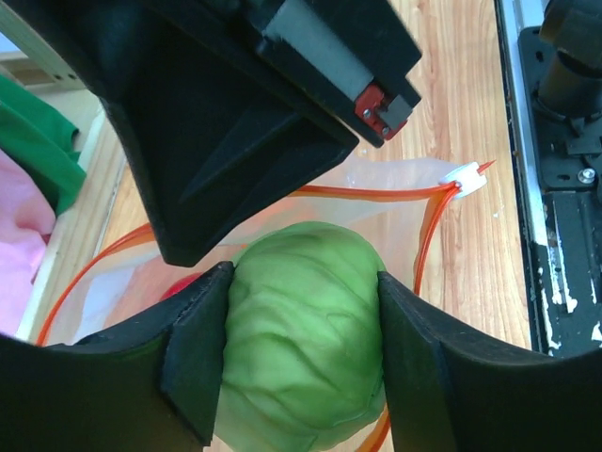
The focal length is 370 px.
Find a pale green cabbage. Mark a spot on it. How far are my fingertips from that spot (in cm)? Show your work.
Where the fingertips would meet: pixel (304, 275), depth ≈ 14.9 cm
Pale green cabbage: pixel (303, 339), depth ≈ 11.0 cm
Forward = object depth − fingertip depth = 11.0 − 14.9 = -3.9 cm
Right of the fingertips ≈ 0.0 cm
Down from the fingertips ≈ 1.5 cm
Total distance = √(forward² + right² + down²) = √((-3.9)² + 0.0² + 1.5²) = 4.2 cm
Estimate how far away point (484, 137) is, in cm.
37.6
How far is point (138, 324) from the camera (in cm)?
8.4
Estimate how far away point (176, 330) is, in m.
0.082
